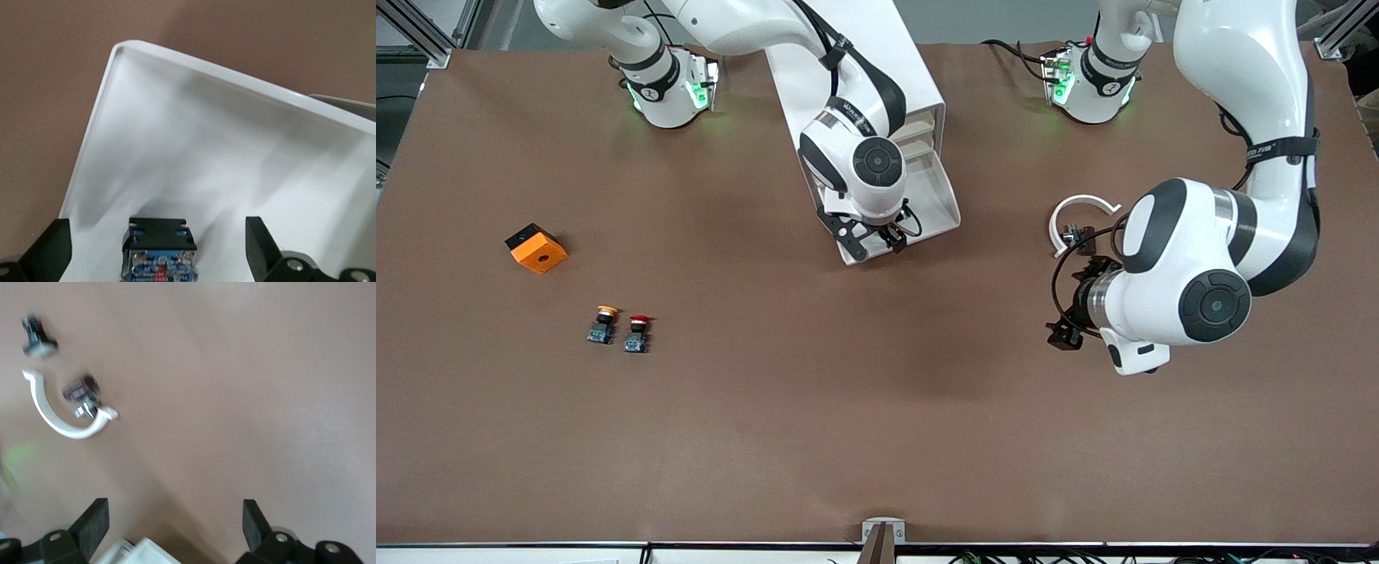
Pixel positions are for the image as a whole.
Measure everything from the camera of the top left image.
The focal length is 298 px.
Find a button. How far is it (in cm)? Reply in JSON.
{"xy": [161, 259], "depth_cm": 13.8}
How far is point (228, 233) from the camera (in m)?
0.175
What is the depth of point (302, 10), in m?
0.239
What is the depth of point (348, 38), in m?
0.251
